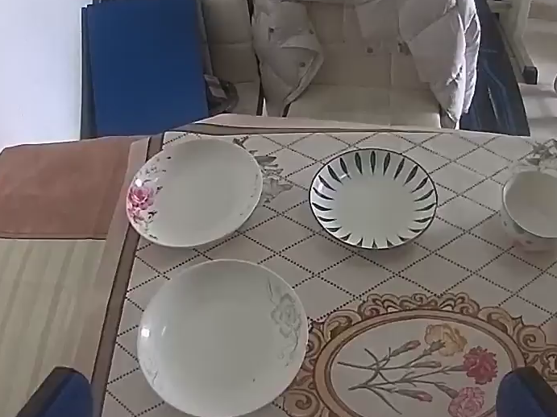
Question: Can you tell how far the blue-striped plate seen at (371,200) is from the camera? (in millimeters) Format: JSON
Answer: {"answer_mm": 691}

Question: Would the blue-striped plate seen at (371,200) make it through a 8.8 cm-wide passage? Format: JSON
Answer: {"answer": false}

